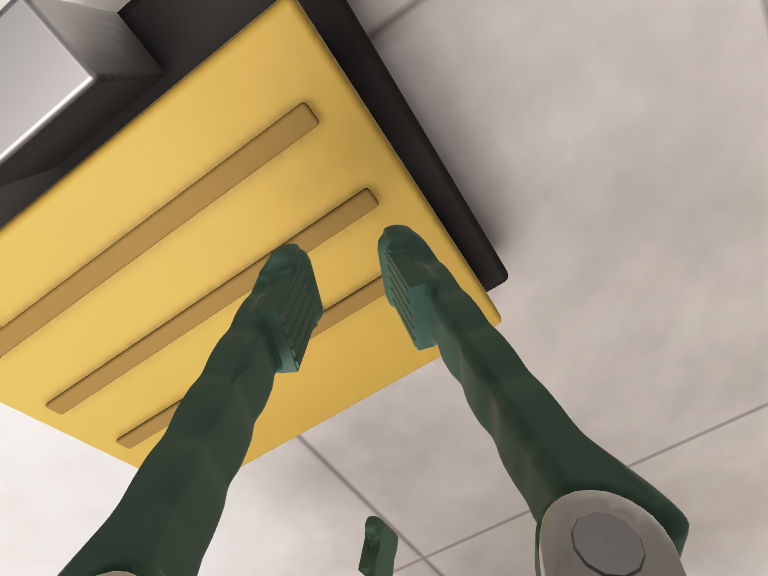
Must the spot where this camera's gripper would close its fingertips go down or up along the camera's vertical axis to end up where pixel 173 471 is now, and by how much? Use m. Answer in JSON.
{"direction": "down", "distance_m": 0.043}

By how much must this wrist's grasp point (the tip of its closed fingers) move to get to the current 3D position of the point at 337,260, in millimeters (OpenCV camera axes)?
(-12, -10, 76)

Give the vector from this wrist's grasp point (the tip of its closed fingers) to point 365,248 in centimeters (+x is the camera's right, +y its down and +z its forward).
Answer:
(0.3, -1.6, 7.4)

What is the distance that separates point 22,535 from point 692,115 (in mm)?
779

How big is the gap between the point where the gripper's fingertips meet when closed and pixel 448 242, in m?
0.097

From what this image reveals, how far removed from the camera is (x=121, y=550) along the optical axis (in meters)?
0.078

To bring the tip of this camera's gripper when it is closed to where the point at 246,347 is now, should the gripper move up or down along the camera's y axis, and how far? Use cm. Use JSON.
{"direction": "down", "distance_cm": 2.2}

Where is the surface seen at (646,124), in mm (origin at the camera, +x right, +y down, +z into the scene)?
(197, -123, 342)

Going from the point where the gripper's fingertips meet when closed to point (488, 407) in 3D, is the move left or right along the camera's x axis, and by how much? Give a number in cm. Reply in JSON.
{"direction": "right", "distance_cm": 3.8}

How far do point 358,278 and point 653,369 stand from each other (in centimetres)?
34.4

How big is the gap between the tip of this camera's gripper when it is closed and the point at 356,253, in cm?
7.6

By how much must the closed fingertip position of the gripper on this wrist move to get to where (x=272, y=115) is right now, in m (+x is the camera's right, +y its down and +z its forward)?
(-0.036, -0.071, 0.026)

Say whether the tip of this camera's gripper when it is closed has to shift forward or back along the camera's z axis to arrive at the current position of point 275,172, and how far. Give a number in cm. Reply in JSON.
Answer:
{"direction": "forward", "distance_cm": 4.1}

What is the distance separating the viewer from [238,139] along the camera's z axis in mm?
206

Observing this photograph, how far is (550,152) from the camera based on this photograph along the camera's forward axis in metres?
0.348

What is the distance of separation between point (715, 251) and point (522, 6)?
0.863ft

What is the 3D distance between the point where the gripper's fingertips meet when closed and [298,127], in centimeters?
7.6

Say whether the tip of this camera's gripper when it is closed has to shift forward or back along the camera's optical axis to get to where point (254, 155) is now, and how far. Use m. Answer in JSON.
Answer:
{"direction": "forward", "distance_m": 0.031}

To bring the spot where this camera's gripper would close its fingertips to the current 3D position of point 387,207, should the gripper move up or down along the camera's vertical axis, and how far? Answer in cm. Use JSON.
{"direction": "up", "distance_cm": 3.7}

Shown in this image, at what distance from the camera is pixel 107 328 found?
10.05 inches
